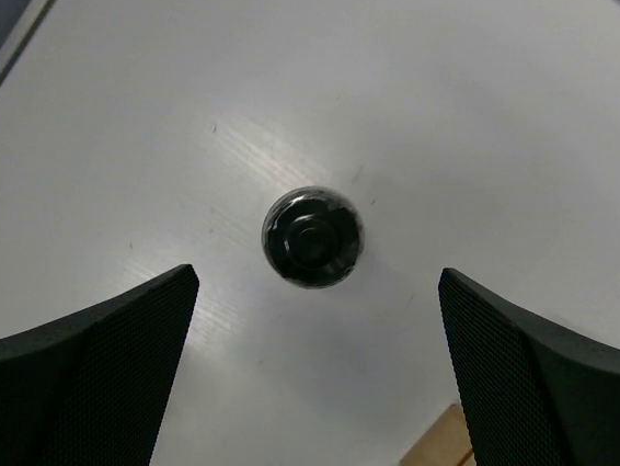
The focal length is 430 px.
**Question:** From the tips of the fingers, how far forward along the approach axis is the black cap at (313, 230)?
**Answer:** 2.4 inches

